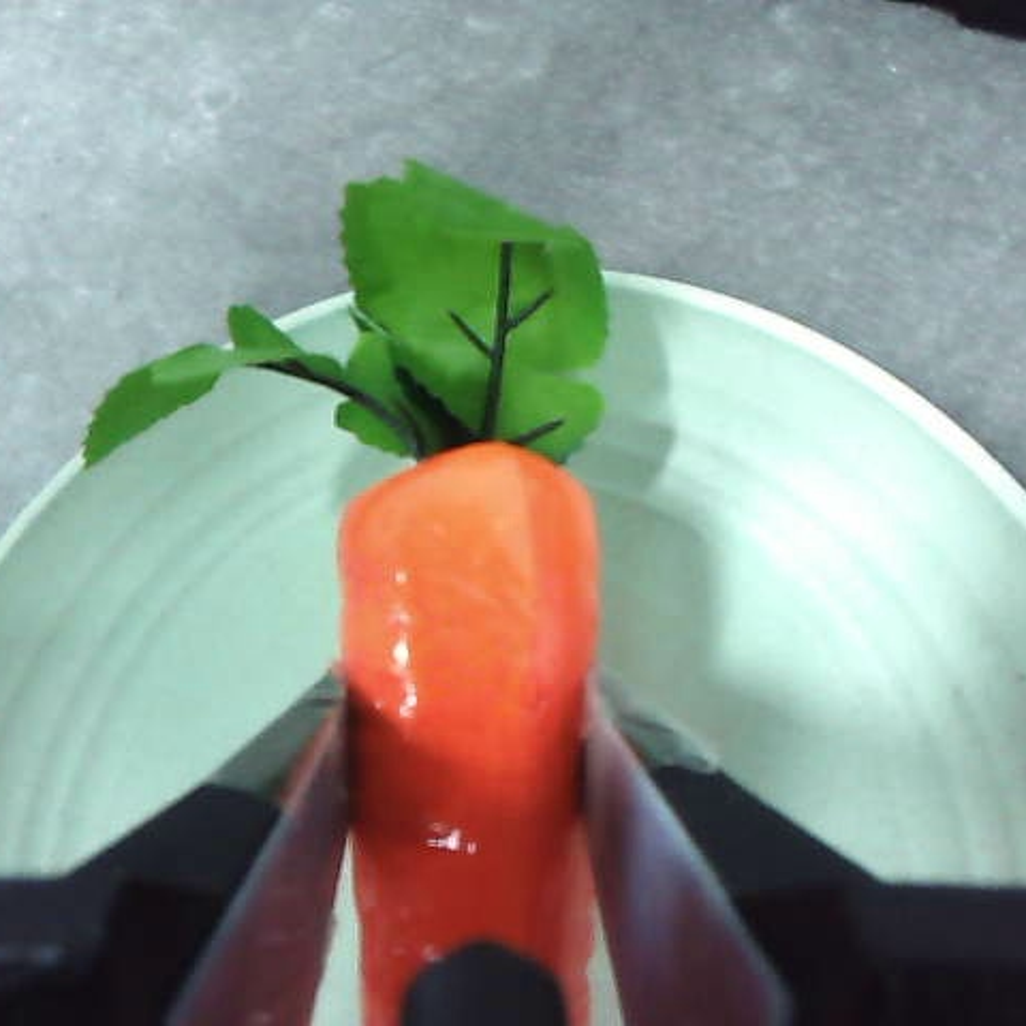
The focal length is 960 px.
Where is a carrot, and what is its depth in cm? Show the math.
Position in the image: (467, 550)
Opposite edges: (469, 445), (469, 941)
Apparent span = 941 − 445 = 496 px
Actual span ≈ 6.1 cm
Depth = focal length × actual span / apparent span = 960 × 6.1 / 496 = 11.8 cm
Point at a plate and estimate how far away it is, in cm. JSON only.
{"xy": [838, 593], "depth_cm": 15.8}
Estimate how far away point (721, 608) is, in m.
0.167
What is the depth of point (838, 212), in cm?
19.2
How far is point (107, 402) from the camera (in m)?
0.130
